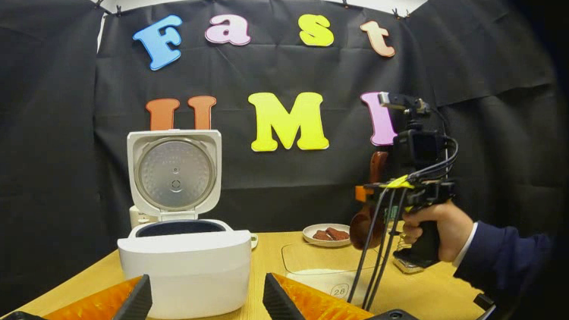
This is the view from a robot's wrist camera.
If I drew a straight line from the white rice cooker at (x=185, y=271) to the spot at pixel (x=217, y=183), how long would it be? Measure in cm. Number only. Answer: 31.5
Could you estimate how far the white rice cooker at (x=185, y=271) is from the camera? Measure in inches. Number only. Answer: 11.2
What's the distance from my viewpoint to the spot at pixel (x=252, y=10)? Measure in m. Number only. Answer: 1.008
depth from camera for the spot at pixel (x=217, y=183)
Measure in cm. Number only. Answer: 57.5
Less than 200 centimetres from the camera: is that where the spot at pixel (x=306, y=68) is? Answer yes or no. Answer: Yes.
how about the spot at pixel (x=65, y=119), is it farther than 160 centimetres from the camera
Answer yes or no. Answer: No.
